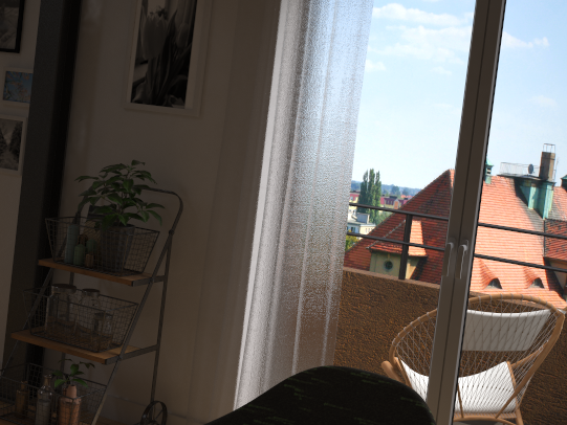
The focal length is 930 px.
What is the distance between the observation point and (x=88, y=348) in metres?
3.78

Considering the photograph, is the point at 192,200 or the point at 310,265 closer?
the point at 310,265

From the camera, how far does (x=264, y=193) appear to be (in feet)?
12.8

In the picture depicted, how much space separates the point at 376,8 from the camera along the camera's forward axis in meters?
3.89

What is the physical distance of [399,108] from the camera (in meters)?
3.87

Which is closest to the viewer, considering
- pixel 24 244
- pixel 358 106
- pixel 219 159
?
pixel 358 106

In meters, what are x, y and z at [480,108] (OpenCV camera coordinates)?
(0.78, -0.42, 3.71)

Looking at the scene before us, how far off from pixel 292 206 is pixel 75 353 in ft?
3.46

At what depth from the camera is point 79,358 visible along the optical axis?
14.3 ft

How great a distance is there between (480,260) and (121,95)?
1.73m

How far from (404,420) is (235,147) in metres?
1.87

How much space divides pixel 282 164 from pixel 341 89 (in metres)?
0.40

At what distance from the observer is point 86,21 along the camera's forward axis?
4276mm

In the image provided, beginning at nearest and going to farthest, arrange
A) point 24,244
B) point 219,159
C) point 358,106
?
point 358,106, point 219,159, point 24,244

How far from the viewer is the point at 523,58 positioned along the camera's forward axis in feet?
11.9

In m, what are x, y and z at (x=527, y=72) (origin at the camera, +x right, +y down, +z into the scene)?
(0.95, -0.55, 3.64)

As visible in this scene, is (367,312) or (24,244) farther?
(24,244)

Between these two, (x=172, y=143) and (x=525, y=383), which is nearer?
(x=525, y=383)

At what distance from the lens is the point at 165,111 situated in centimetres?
407

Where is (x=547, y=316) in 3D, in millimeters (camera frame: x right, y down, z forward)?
(1013, 398, 3646)

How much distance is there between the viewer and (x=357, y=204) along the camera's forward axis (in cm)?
397

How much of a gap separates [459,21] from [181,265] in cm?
157

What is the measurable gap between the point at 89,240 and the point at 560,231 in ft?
6.32
